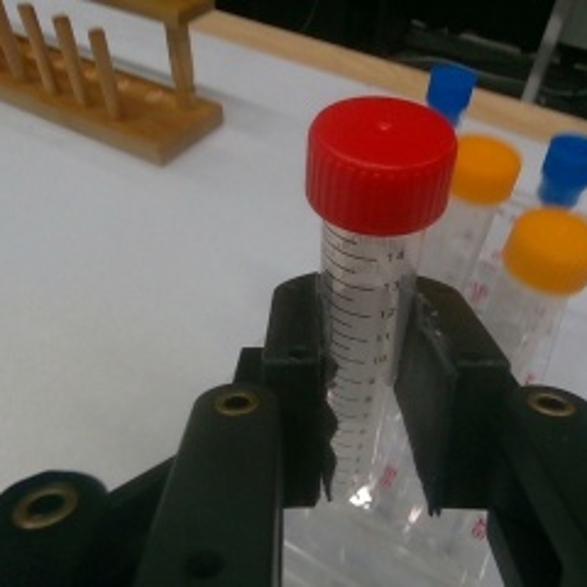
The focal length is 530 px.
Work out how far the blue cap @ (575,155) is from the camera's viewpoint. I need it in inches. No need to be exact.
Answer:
6 inches
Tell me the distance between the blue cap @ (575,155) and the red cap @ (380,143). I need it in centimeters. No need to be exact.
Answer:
12 centimeters
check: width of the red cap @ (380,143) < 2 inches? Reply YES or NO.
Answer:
YES
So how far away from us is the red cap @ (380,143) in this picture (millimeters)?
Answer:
61 millimeters
